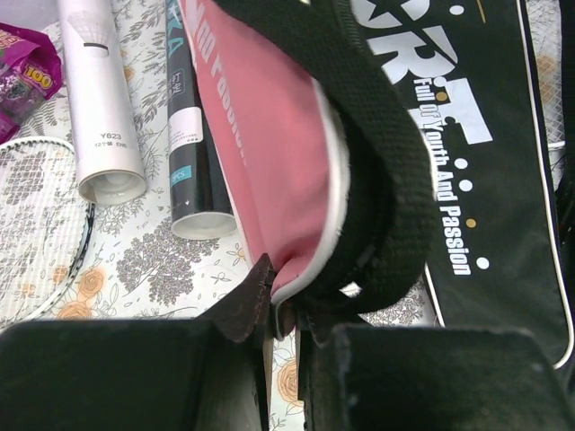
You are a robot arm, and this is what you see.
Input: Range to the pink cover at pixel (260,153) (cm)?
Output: About 12.5 cm from the camera.
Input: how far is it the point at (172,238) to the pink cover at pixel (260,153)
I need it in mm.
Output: About 281 mm apart.
